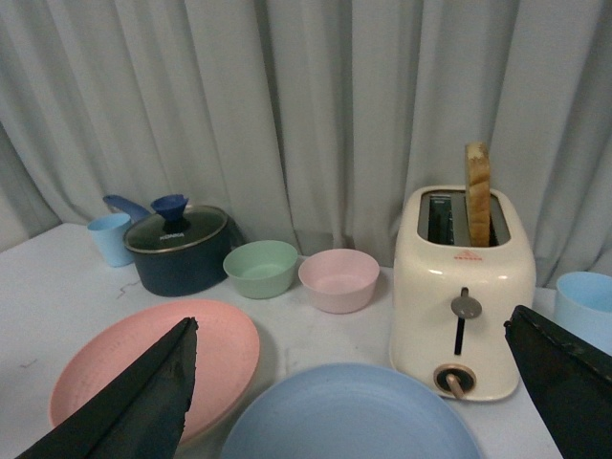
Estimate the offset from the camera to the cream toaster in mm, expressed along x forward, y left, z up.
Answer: (334, -133, -50)
